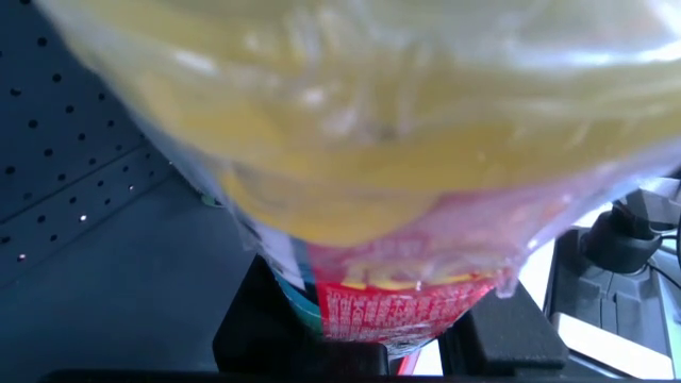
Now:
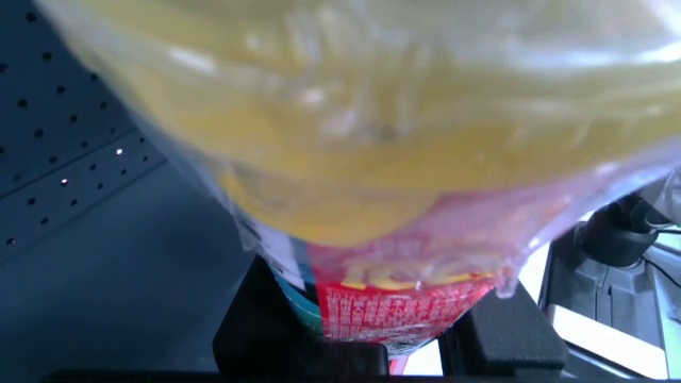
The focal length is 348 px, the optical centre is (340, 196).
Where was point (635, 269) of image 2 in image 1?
[640, 276]
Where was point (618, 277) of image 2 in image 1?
[623, 283]
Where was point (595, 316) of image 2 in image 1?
[600, 324]
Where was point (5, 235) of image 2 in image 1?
[16, 252]
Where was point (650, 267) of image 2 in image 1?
[655, 273]
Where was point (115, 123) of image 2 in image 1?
[121, 140]
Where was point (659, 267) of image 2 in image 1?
[664, 273]
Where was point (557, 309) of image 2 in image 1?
[561, 316]
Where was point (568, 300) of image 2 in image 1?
[573, 308]
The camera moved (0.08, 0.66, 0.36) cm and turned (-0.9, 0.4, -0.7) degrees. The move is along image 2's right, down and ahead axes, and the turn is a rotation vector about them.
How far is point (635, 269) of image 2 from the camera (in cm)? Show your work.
Match in image 1: (640, 276)
Lens distortion: small
Corrected for the turn = (640, 276) rotated by (0.9, -0.4, 0.7) degrees = (634, 273)
Shift in y = 273 - 269 = 4 px, too small to triangulate
Depth by eye ~ 49.0 cm
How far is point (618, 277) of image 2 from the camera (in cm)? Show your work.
Match in image 1: (623, 283)
Lens distortion: small
Corrected for the turn = (623, 283) rotated by (0.9, -0.4, 0.7) degrees = (617, 280)
Shift in y = 280 - 277 = 3 px, too small to triangulate
Depth by eye ~ 48.2 cm
